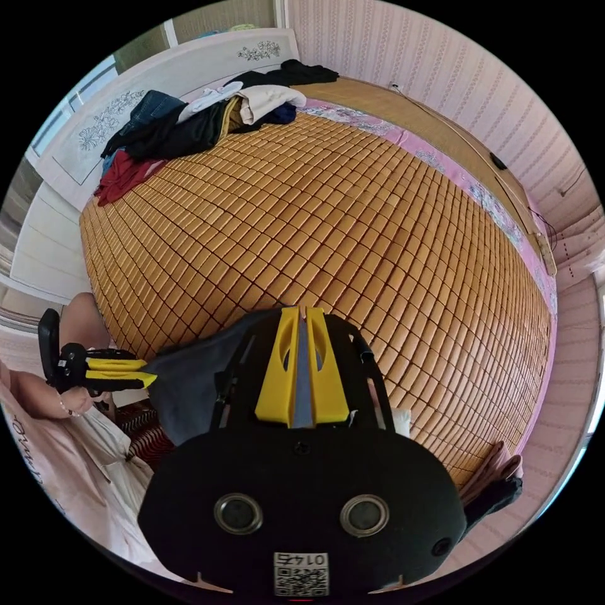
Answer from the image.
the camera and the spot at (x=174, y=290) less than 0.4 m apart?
yes
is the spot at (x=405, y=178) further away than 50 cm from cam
no
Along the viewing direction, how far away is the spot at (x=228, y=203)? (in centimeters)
~26.2 cm
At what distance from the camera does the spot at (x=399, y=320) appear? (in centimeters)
~22.2 cm
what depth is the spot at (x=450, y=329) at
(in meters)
~0.218 m
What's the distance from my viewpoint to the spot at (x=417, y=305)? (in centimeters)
~22.6 cm
